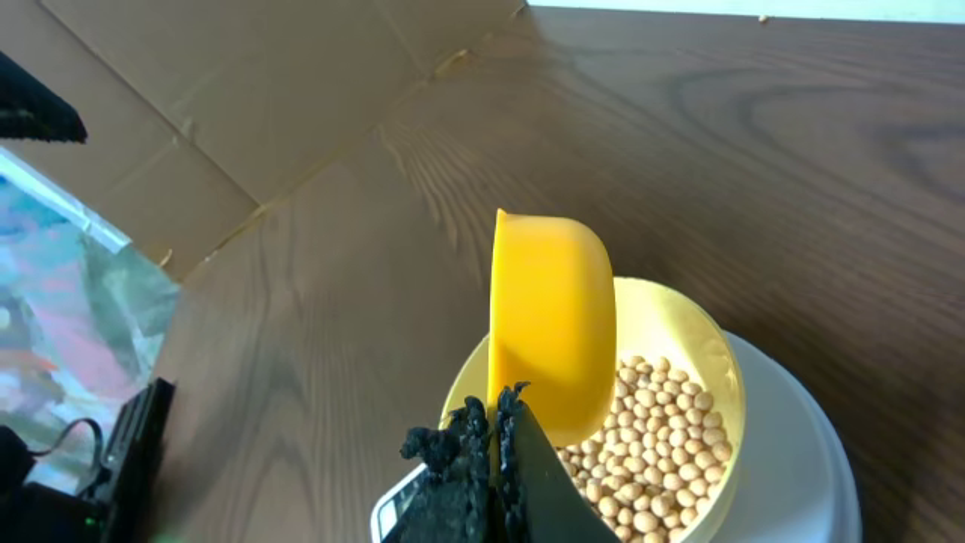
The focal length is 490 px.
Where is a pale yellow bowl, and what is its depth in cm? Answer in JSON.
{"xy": [665, 326], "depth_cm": 20.0}
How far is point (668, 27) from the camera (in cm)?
52.2
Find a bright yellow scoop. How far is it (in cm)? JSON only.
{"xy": [551, 299], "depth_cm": 10.9}
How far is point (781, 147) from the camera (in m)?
0.324
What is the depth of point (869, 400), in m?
0.204
